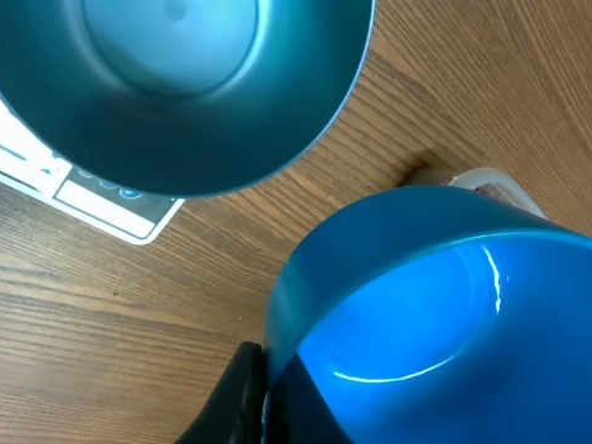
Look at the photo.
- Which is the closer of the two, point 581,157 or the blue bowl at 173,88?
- The blue bowl at 173,88.
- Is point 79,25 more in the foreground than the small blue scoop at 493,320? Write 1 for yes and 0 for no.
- 0
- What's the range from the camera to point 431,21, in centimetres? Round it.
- 32cm.
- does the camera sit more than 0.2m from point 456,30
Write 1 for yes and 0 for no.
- 1
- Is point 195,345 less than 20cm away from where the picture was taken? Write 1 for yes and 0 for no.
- 0
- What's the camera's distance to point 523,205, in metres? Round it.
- 0.34m.
